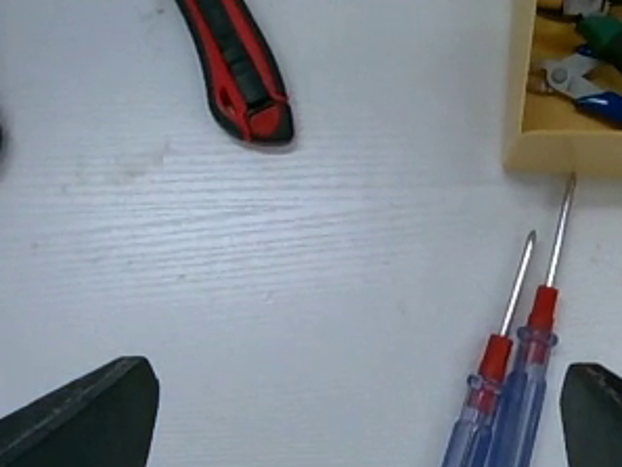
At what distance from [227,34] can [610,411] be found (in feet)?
1.136

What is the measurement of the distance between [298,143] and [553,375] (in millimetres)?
176

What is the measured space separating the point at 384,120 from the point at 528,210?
8.8 cm

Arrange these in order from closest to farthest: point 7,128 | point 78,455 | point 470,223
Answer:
point 78,455 → point 470,223 → point 7,128

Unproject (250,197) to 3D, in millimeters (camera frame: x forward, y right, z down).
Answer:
(425, -30, -18)

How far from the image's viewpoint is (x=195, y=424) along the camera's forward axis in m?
0.401

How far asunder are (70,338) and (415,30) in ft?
0.782

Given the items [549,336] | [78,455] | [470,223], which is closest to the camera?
[78,455]

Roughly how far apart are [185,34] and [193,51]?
11 mm

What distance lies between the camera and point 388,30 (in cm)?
44.1

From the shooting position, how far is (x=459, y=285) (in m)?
0.408

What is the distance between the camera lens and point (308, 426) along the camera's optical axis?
15.63 inches

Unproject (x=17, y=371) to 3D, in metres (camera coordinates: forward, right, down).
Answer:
(0.413, -0.144, 0.069)

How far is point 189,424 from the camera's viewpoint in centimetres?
40.1

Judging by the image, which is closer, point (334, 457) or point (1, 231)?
point (334, 457)

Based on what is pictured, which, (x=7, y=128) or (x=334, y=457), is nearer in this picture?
(x=334, y=457)

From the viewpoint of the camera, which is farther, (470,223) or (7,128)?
(7,128)

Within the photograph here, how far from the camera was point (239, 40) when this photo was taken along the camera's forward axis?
0.425 meters

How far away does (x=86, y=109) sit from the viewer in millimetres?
442

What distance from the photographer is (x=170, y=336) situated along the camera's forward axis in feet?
1.351

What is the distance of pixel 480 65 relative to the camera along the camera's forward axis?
1.421 feet

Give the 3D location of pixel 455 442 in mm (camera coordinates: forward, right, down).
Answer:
(381, 69, 100)

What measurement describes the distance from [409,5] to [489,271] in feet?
0.492
